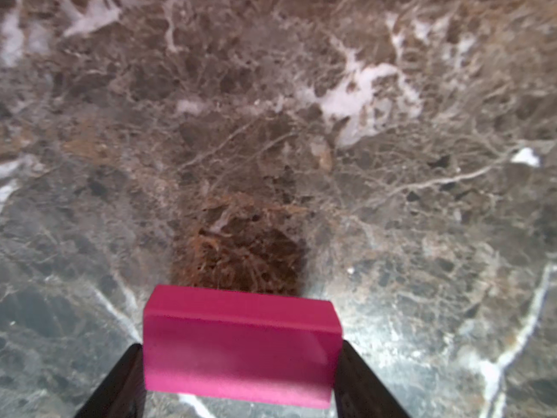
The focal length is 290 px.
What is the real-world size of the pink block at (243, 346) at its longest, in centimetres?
5.9
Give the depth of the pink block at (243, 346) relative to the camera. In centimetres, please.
8.7
